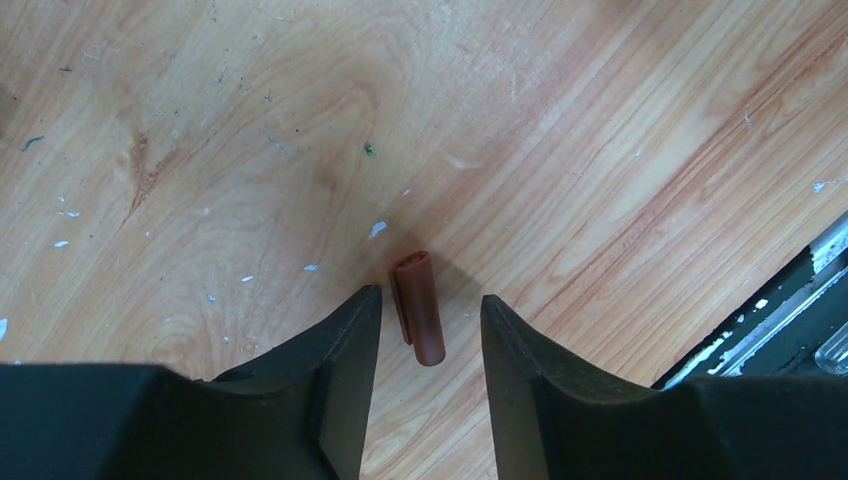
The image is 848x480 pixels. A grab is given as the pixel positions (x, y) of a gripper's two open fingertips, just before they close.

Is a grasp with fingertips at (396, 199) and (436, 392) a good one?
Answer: Yes

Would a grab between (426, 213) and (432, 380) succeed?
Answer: Yes

